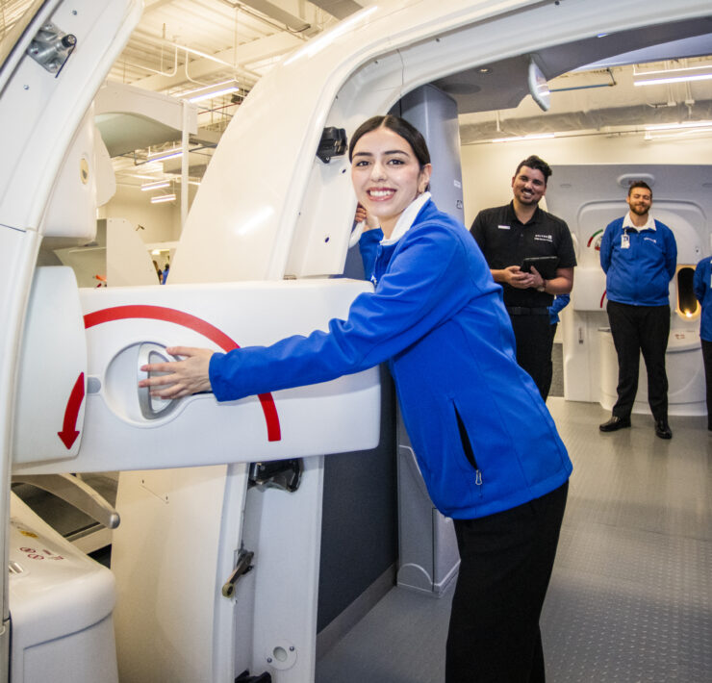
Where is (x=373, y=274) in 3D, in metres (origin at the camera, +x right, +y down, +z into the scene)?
(0.05, -0.17, 1.49)

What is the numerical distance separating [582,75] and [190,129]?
737cm

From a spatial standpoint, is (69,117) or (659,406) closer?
(69,117)

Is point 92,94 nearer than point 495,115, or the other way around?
point 92,94

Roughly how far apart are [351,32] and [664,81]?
6.09m

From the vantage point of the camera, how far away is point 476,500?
1.26 meters

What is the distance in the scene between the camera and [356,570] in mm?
2381

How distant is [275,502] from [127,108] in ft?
5.84

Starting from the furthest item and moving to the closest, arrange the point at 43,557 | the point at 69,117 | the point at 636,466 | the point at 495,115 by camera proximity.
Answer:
the point at 495,115, the point at 636,466, the point at 43,557, the point at 69,117

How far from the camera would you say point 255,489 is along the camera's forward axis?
5.23 ft

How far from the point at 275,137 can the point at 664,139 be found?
36.5 ft

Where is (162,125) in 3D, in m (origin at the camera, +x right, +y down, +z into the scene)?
(-0.87, -0.97, 2.59)

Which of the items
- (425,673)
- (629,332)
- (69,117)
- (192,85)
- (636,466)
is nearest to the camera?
(69,117)

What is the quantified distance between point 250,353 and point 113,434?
29cm

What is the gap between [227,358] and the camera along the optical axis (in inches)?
42.1

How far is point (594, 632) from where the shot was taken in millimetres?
2273

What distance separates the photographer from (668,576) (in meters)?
2.70

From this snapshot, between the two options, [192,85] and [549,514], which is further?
[192,85]

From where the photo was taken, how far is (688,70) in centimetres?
612

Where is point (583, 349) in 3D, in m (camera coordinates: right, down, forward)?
(2.42, 0.09, 6.13)

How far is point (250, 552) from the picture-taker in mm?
1559

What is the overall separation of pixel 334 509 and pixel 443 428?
1075mm

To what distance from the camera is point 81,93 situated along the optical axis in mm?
919
